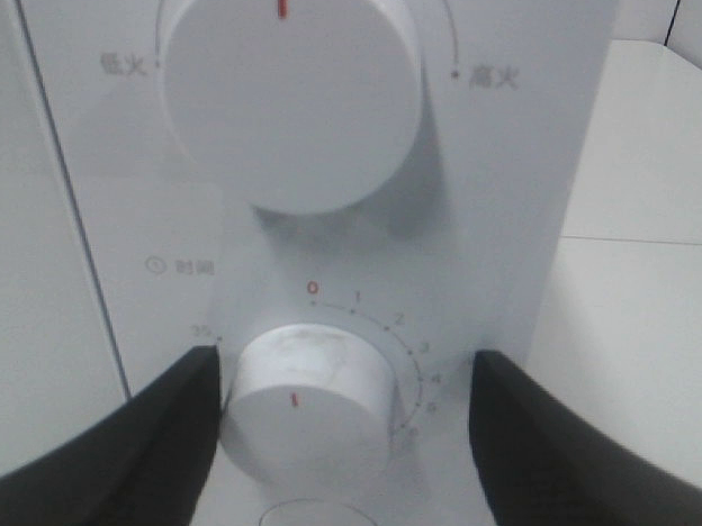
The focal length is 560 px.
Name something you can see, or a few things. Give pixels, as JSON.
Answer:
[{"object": "timer knob", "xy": [311, 397]}]

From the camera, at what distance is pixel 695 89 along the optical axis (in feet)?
1.695

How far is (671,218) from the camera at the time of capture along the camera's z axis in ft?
1.308

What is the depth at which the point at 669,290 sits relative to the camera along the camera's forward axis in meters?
0.350

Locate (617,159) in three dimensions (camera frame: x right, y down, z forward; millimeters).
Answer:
(210, -82, 445)

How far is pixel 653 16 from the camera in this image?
0.622m

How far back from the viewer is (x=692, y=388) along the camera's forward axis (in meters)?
0.308

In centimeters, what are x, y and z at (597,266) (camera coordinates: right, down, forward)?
(15.8, 0.2, 36.2)

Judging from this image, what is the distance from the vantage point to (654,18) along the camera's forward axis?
2.047ft

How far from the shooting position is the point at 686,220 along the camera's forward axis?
397 millimetres

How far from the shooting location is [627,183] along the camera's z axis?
424 mm
